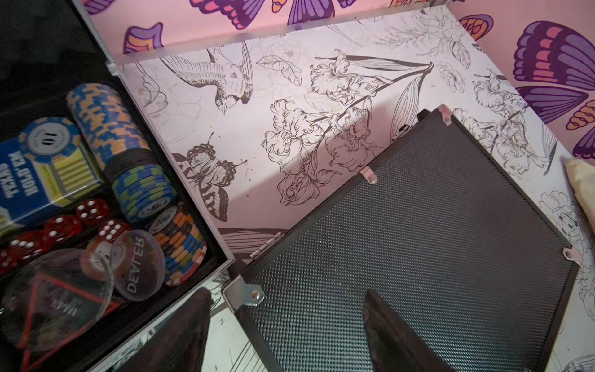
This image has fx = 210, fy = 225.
i need the depth for the spot at (62,148)
In centimetres, please. Just the number. 17.3
Camera-to-spot at (222,79) range? In centimetres, please. Just the number. 25.9
Is the gap between the camera and the spot at (245,305) smaller than 6.1cm? No
Would the spot at (395,118) be farther from the viewpoint than the spot at (233,340)? Yes
